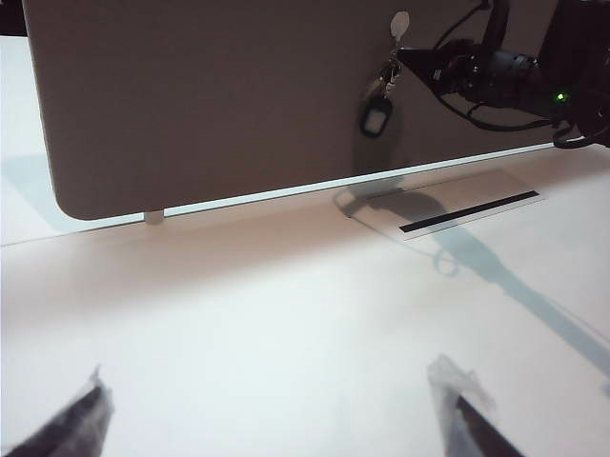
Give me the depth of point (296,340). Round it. 43 centimeters
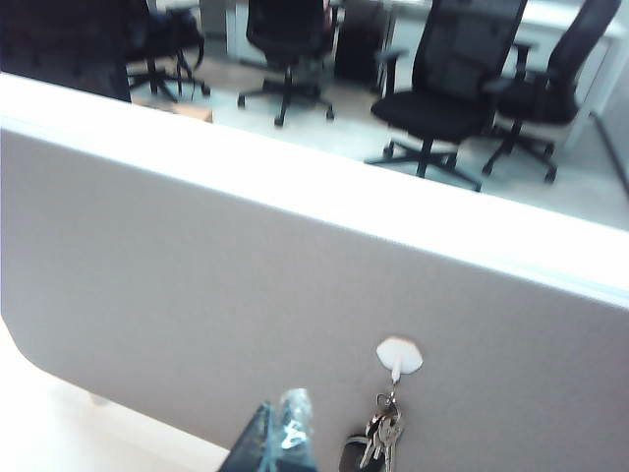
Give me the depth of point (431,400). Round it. 32 centimeters
